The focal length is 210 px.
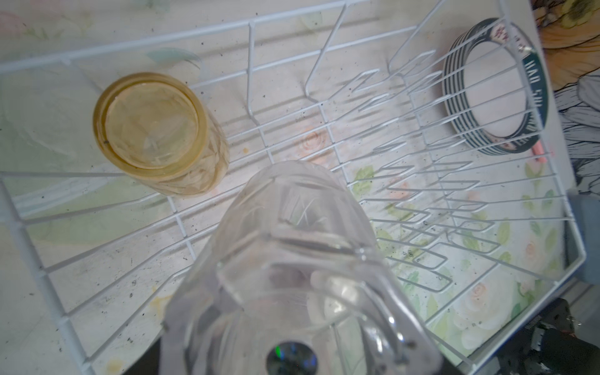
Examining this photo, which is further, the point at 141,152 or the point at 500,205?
the point at 500,205

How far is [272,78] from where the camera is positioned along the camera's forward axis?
10.64 inches

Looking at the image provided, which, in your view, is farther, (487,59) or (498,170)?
(498,170)

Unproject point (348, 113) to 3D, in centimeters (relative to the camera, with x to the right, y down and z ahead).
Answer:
(7.9, -8.9, 29.7)

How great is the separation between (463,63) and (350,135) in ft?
0.632

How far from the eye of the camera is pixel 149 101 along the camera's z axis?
12.9cm

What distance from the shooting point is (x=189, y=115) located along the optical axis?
134 mm

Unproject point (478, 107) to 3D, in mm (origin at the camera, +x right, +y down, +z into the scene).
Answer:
(306, -112, 345)

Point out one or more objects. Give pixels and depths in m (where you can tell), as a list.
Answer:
- green-rimmed plates (538, 82): 0.358 m
- clear tumbler (292, 242)

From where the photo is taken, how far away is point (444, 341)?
32.5 cm

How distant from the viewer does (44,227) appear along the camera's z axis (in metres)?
0.198

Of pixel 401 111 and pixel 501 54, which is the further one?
pixel 501 54

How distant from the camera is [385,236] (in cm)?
30.5

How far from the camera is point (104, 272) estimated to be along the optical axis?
0.685 feet

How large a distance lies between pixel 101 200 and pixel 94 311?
0.329ft

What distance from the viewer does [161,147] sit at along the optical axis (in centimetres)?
12.9

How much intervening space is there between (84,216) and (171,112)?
0.166m

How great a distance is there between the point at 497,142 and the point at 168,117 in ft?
1.387
